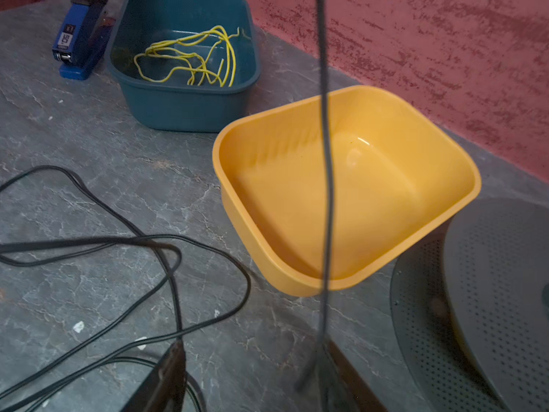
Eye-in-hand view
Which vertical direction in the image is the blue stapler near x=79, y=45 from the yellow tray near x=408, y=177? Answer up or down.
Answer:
Up
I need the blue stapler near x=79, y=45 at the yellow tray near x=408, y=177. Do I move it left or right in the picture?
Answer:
Right
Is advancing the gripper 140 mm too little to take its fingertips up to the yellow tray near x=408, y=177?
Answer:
Yes
